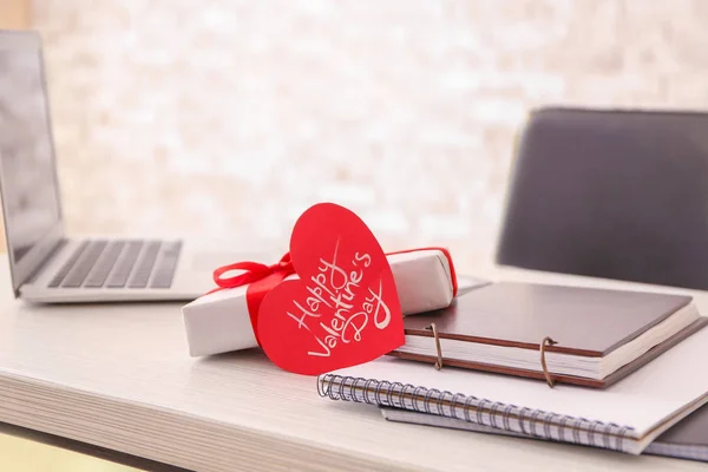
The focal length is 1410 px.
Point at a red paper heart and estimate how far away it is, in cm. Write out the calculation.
Pixel: (332, 297)
Endpoints: (315, 374), (349, 211)
Size in the image = √((349 − 315)² + (374 − 211)²) = 167 px
Physical size ≈ 11.4 cm
Depth = focal length × physical size ÷ size in the image = 1410 × 11.4 ÷ 167 = 96.3 cm
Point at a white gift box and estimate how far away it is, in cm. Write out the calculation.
Pixel: (234, 318)
Endpoints: (187, 329), (453, 273)
Size in the image = √((453 − 187)² + (329 − 273)²) = 272 px
Physical size ≈ 19.3 cm
Depth = focal length × physical size ÷ size in the image = 1410 × 19.3 ÷ 272 = 100.0 cm
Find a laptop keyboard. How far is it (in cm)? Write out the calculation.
Pixel: (119, 264)
Endpoints: (57, 271), (178, 259)
Size in the image = √((178 − 57)² + (271 − 259)²) = 122 px
Physical size ≈ 11.6 cm
Depth = focal length × physical size ÷ size in the image = 1410 × 11.6 ÷ 122 = 134.1 cm
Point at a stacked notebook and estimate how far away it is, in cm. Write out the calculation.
Pixel: (555, 318)
Endpoints: (406, 336), (703, 325)
Size in the image = √((703 − 406)² + (336 − 325)²) = 297 px
Physical size ≈ 19.8 cm
Depth = focal length × physical size ÷ size in the image = 1410 × 19.8 ÷ 297 = 94.0 cm
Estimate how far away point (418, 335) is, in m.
0.944
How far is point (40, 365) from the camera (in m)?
1.020
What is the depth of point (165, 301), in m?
1.230
